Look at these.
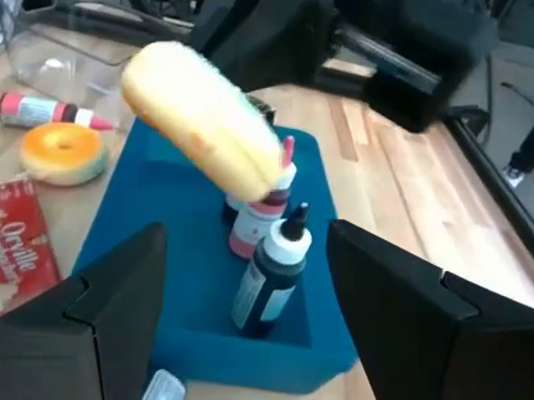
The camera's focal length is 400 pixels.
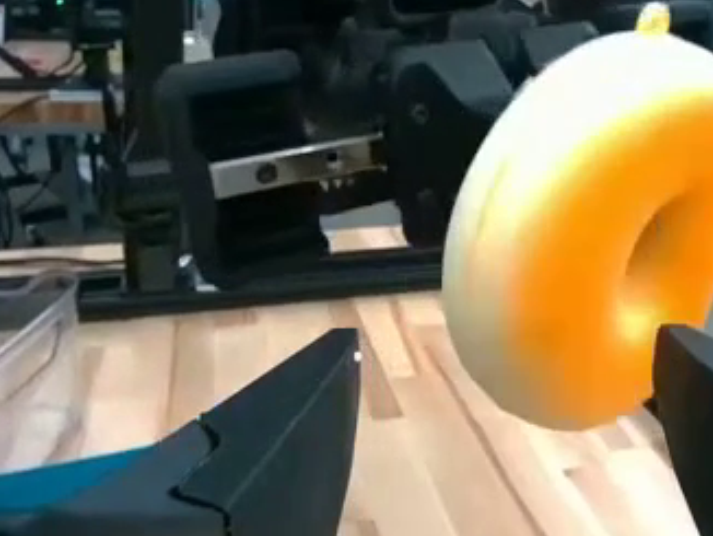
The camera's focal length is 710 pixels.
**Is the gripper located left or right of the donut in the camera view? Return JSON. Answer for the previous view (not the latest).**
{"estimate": "right"}

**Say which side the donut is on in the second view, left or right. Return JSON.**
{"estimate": "right"}

